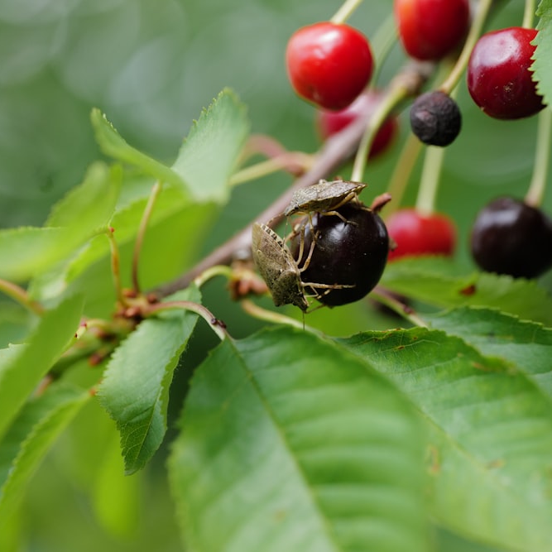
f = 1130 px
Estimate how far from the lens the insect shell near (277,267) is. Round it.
0.17 metres or so.
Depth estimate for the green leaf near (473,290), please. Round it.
That's 0.20 metres.
